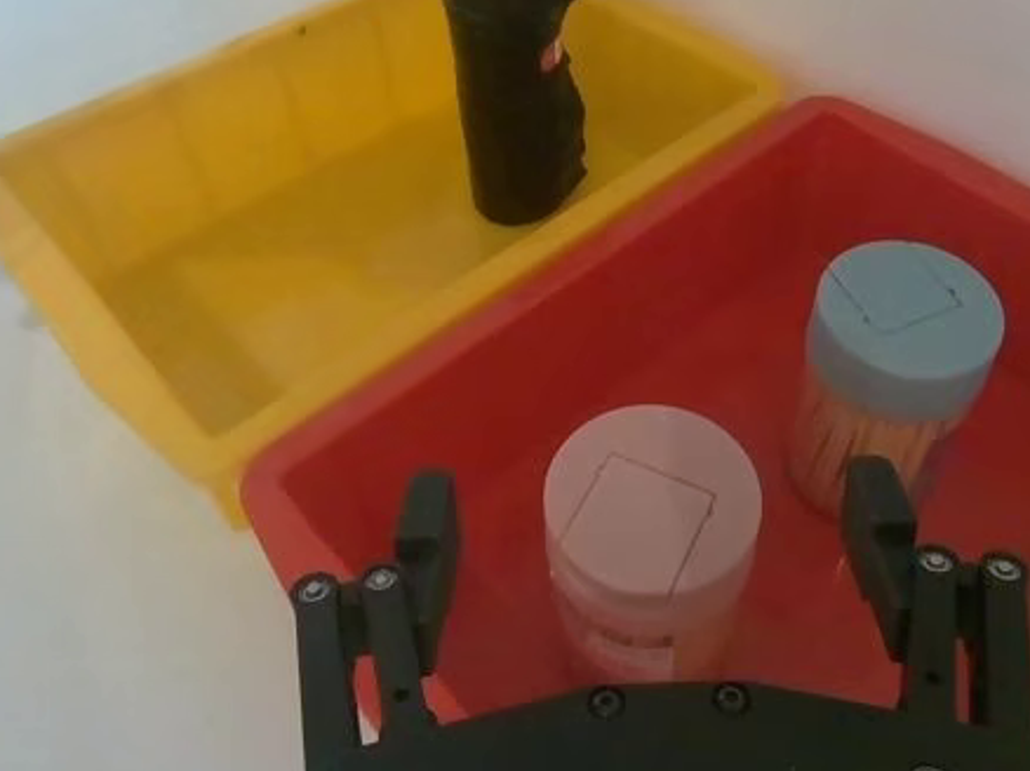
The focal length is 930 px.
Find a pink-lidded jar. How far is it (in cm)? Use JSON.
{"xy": [650, 584], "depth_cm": 19.5}
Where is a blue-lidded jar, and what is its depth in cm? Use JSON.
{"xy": [904, 349], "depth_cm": 24.0}
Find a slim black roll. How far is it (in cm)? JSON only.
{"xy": [504, 10], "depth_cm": 31.6}
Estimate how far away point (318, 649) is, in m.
0.14
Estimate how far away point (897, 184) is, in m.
0.34
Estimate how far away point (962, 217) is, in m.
0.33
